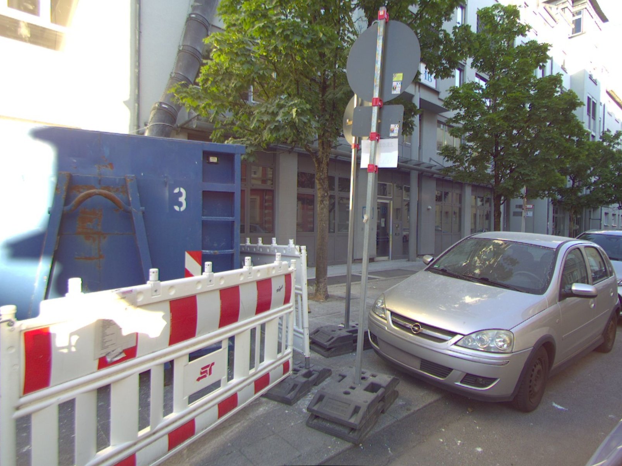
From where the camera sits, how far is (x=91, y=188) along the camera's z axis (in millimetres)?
3149

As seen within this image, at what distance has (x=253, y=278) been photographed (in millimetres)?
9382

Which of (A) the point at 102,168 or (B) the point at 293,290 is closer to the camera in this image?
(A) the point at 102,168

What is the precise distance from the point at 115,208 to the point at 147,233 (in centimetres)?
32

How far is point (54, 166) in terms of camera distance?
10.0 feet

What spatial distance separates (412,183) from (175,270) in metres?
12.5

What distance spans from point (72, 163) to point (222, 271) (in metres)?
1.53

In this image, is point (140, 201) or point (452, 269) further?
point (452, 269)

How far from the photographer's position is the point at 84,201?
3131 mm

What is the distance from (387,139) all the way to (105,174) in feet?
7.53

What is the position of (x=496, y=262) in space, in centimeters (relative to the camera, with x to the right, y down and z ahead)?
(198, 30, 404)

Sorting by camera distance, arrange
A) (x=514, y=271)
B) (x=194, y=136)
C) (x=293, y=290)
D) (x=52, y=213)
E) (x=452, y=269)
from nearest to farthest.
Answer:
(x=52, y=213)
(x=514, y=271)
(x=452, y=269)
(x=293, y=290)
(x=194, y=136)

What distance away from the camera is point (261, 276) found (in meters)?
9.82

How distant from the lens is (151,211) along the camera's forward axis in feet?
11.1

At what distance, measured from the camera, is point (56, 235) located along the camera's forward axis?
115 inches

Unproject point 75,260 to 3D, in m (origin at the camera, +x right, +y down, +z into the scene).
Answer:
(-1.88, 0.21, 3.15)

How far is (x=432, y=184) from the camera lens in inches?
651

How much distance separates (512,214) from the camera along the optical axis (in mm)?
25141

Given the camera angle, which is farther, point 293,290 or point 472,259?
point 293,290

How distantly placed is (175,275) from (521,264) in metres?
3.43

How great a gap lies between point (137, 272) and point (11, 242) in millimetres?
885

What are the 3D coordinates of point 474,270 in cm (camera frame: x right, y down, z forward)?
(178, 40, 413)

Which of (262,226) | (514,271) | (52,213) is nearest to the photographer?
(52,213)
